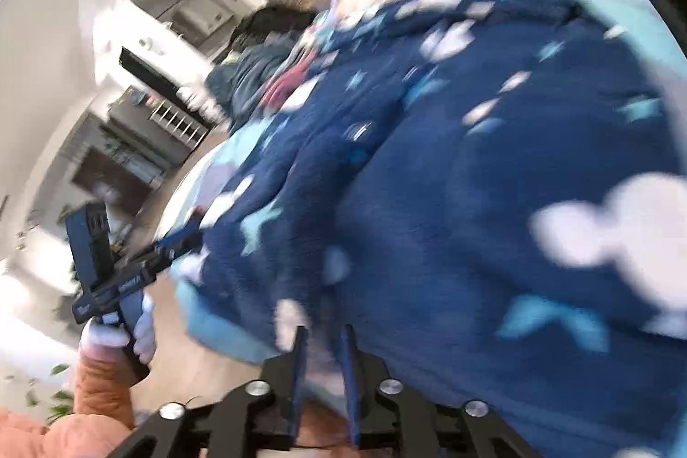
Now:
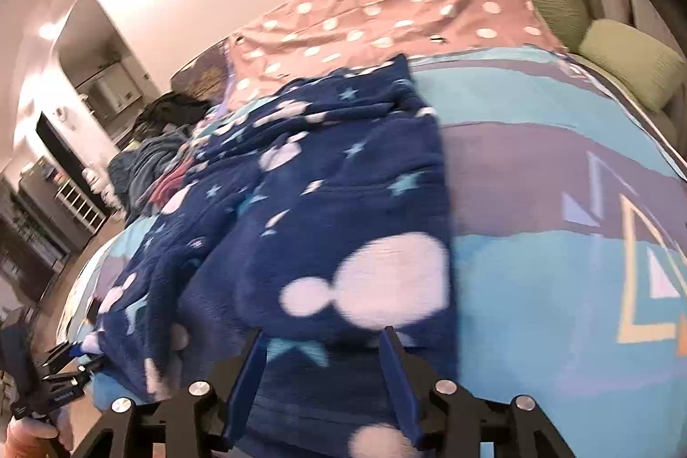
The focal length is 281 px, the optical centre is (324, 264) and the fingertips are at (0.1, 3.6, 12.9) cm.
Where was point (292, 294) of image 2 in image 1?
[550, 225]
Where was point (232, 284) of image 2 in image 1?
[439, 195]
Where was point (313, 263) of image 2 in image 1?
[571, 180]
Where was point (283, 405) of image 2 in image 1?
[524, 408]
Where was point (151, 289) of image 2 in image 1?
[289, 191]
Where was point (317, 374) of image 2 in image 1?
[587, 363]
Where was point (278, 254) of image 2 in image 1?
[514, 157]
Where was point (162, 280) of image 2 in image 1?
[316, 176]
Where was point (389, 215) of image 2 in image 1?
[643, 144]
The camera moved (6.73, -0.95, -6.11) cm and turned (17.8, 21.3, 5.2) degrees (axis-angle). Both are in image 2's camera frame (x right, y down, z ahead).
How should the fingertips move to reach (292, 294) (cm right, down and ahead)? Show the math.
In image 1: (550, 225)
Lens distortion: too large to triangulate
Depth by eye ≈ 16.1 cm
Right of the camera = (x - centre x) · depth / focal length = (292 - 324) · 16.1 / 281 = -1.8 cm
Down from the camera = (y - centre y) · depth / focal length = (294 - 264) · 16.1 / 281 = 1.7 cm
From the fingertips = (right, down, depth) - fingertips = (-1.8, 1.7, 16.1) - (0.1, 3.6, 12.9) = (-1.9, -1.9, 3.2) cm
Is that point where the fingertips would close? no
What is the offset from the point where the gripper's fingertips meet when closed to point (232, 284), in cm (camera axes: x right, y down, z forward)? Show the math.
In image 1: (439, 195)
Lens distortion: too large to triangulate
Depth by eye ≈ 19.0 cm
Right of the camera ≈ -6.5 cm
Down from the camera ≈ 1.4 cm
From the fingertips = (right, down, depth) - fingertips = (-6.5, 1.4, 19.0) - (0.1, 3.6, 12.9) = (-6.6, -2.2, 6.1) cm
Is that point where the fingertips would close? no
